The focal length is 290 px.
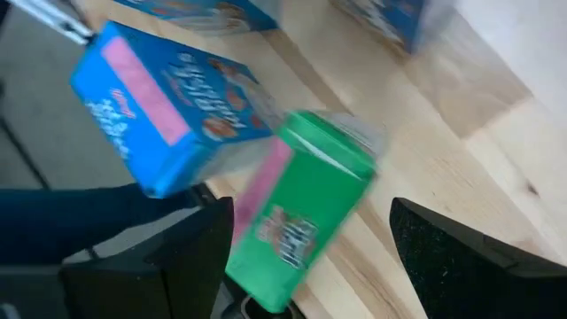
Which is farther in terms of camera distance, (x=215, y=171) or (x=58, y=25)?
(x=58, y=25)

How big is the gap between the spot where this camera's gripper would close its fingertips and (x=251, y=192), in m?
0.025

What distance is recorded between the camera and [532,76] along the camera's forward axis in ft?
0.552

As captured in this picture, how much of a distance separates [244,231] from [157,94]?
0.232 ft

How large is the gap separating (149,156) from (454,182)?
187mm

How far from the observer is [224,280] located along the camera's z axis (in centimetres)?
22.9

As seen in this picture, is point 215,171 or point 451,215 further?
point 451,215

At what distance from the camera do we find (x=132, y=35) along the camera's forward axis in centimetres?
13.6

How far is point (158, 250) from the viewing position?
0.065 metres

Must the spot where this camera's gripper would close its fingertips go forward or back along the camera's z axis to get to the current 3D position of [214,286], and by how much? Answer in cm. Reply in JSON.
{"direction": "back", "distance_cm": 2.4}

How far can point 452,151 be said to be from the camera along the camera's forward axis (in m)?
0.190

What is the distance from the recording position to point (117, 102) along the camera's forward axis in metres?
0.129

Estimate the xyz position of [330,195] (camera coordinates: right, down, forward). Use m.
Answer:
(0.015, 0.012, 0.097)

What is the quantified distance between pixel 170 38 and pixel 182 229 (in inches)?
9.24

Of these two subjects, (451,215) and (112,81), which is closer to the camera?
(112,81)

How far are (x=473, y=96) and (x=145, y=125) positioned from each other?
191mm

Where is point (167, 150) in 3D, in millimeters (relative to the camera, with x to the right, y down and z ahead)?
(-51, -5, 123)

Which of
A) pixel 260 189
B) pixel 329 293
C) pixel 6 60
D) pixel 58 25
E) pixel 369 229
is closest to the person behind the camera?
pixel 260 189

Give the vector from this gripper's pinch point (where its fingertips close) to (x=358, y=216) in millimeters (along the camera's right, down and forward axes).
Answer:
(44, 24, 111)

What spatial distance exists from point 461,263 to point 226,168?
139 millimetres

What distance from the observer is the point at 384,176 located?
0.208 metres

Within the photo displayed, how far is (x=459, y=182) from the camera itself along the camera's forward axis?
0.627 feet

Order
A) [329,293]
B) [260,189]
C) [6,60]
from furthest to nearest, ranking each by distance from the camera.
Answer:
[6,60] → [329,293] → [260,189]

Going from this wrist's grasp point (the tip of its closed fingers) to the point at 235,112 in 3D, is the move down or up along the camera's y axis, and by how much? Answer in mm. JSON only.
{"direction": "up", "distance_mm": 47}

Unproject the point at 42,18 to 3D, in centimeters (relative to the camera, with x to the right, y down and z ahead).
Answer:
(-24.1, -14.2, 28.0)

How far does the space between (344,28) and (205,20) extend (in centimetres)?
9.9

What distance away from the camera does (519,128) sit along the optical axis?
0.572ft
